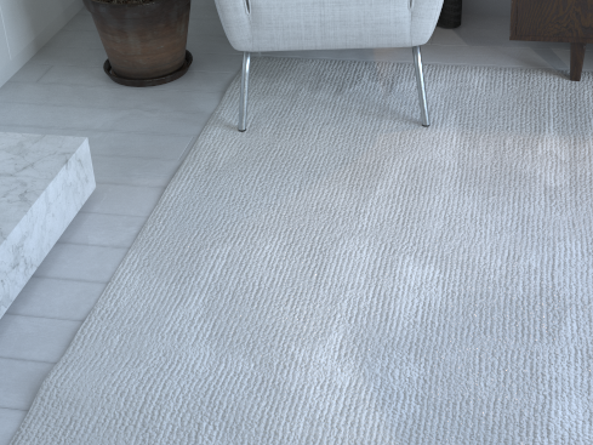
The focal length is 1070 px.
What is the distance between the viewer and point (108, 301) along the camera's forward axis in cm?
217

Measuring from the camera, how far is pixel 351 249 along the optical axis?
2279 mm

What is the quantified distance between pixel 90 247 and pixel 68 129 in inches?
23.0

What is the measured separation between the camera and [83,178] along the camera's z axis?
2446 millimetres

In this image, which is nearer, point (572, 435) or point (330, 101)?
point (572, 435)

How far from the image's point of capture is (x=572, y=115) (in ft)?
8.95

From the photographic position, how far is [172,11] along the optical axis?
115 inches

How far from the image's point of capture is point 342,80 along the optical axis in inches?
117

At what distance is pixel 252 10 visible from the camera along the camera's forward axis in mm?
2580

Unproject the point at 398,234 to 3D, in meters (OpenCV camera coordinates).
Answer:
(0.22, 0.03, 2.31)

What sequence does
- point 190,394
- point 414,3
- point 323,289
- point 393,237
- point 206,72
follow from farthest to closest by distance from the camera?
point 206,72 → point 414,3 → point 393,237 → point 323,289 → point 190,394

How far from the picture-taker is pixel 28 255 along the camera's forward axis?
7.25ft

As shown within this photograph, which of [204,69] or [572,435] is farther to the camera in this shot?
[204,69]

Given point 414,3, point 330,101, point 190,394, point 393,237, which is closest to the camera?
point 190,394

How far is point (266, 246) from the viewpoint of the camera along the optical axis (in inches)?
90.8

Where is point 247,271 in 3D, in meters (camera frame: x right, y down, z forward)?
(-0.10, 0.10, 2.23)

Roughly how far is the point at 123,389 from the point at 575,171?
1.18m

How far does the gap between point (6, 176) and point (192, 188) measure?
0.43 metres

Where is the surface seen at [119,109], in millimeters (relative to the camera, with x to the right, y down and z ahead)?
(-480, -306, 2906)

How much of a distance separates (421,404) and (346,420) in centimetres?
13

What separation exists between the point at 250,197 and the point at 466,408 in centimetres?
83

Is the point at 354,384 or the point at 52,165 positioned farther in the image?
the point at 52,165

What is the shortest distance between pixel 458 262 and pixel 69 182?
0.87 meters
